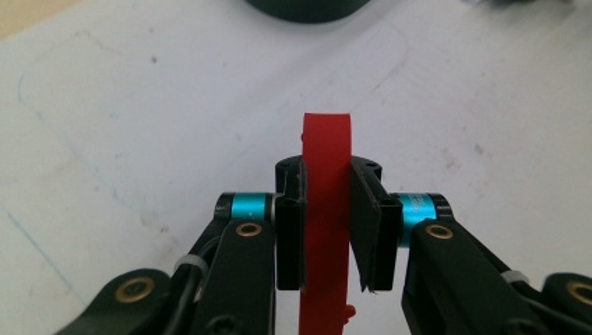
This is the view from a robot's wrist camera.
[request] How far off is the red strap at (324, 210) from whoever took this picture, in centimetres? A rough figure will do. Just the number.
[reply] 10
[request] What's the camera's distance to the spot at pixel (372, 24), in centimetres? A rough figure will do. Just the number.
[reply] 30
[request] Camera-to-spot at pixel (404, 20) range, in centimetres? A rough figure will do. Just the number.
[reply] 30
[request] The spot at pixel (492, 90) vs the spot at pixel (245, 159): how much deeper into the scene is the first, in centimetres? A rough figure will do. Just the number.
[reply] 6
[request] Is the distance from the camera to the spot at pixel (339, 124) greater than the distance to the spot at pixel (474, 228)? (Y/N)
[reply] N.
